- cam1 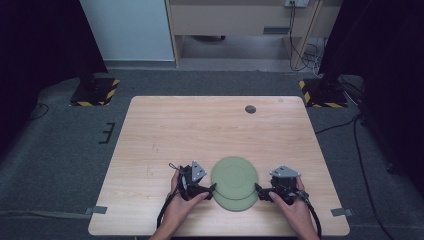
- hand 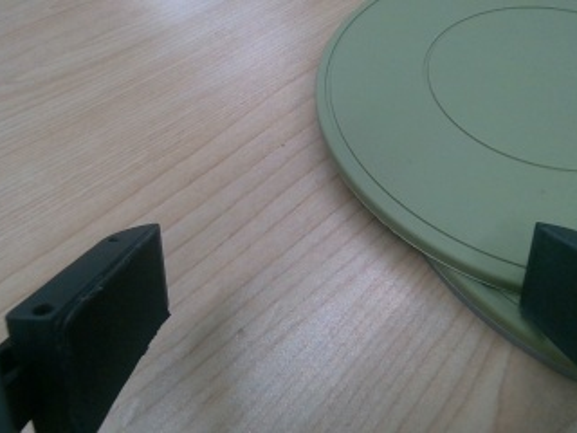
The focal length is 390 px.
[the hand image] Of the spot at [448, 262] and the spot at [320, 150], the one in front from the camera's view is the spot at [448, 262].
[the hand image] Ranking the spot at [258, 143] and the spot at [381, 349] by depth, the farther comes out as the spot at [258, 143].
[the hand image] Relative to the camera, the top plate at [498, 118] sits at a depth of 11 cm.
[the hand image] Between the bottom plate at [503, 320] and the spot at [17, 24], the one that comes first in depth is the bottom plate at [503, 320].
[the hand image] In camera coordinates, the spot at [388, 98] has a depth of 12 cm.
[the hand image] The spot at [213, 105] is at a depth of 16 cm.
